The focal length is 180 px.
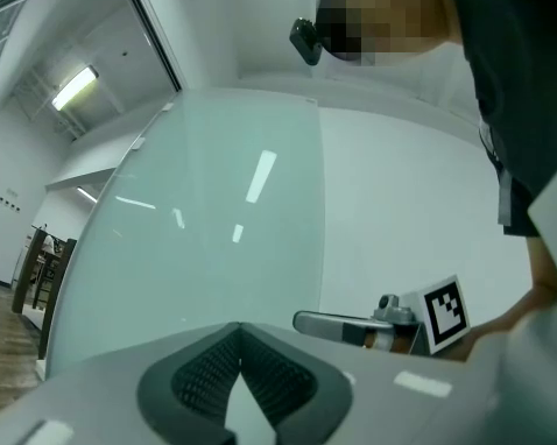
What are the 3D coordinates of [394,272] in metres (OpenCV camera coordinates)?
(0.398, 0.158, 0.552)

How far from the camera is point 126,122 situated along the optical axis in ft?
5.27

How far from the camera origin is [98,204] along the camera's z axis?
40.5 centimetres

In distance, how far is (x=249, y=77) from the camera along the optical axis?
1.62m

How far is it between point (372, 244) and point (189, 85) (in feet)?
4.22

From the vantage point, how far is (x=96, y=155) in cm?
138.7

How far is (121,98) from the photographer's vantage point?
1622 mm

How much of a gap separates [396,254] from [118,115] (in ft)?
11.39

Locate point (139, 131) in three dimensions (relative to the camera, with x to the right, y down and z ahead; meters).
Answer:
(-1.452, -1.051, 1.443)

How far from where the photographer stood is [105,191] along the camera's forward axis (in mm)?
432

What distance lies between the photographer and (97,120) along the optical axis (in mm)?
1735

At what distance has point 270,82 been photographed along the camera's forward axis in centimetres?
152.8

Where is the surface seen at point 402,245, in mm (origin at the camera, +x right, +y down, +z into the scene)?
(446, 72, 586)

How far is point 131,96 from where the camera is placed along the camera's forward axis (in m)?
1.65
